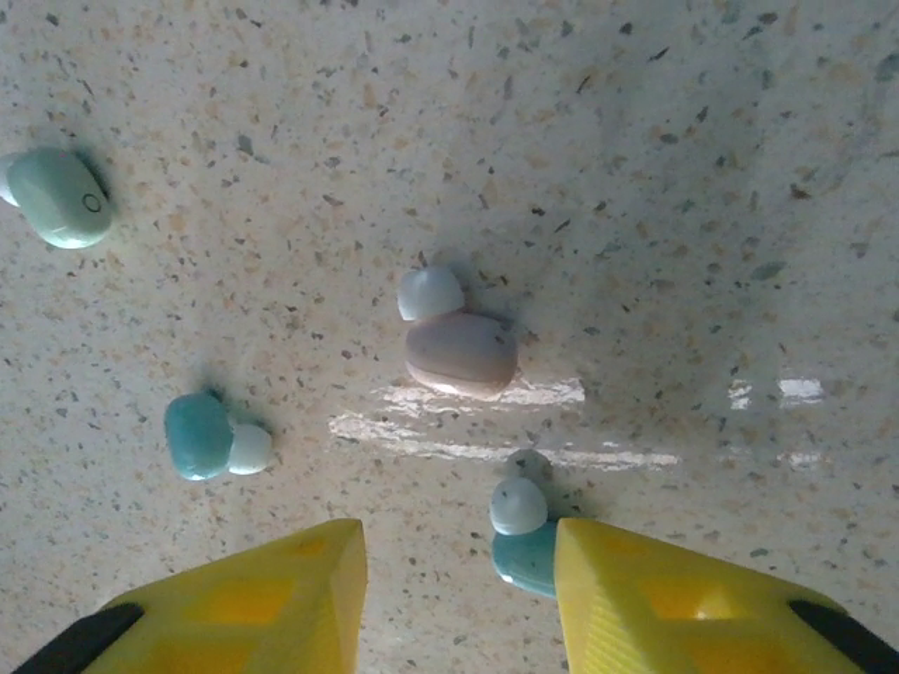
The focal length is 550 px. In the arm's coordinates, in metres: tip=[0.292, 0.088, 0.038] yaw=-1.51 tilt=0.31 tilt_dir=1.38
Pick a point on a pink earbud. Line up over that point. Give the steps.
Pink earbud: pixel (460, 353)
Going straight down, the gripper lands at: (499, 454)
Gap right in the image ≈ -0.005 m
Gap up in the image ≈ 0.028 m
Image right, in the arm's axes = (cos(yaw), sin(yaw)) = (cos(-1.51), sin(-1.51)) = (0.061, -0.998)
Image up, in the arm's axes = (-sin(yaw), cos(yaw)) = (0.998, 0.061)
Move = gap right × image right + gap up × image up = -0.005 × (0.061, -0.998) + 0.028 × (0.998, 0.061) = (0.028, 0.007) m
New position = tip + move = (0.292, 0.088) + (0.028, 0.007) = (0.320, 0.095) m
Length of the move = √(0.028² + 0.007²) = 0.029 m
Lined up before moving (within 0.02 m)? 0.029 ≥ 0.02, so no
